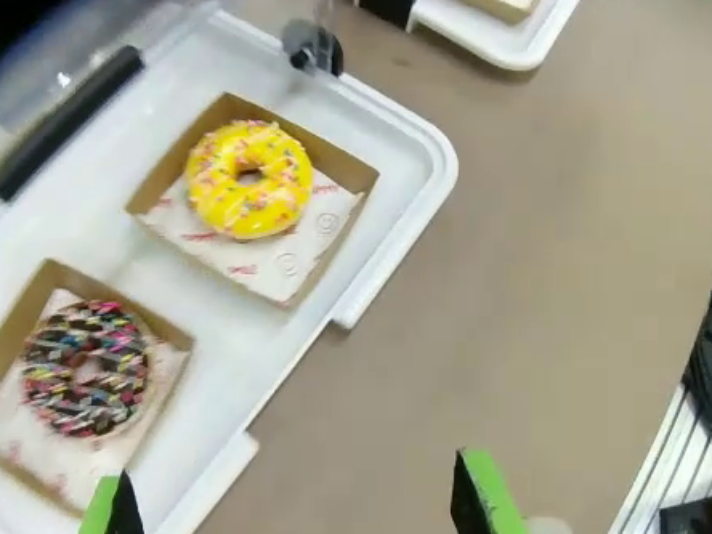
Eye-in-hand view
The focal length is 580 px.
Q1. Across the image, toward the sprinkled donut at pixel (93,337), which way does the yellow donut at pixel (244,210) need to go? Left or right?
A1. left

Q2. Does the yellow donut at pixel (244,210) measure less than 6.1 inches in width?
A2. yes

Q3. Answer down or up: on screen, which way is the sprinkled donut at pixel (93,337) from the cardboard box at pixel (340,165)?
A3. down

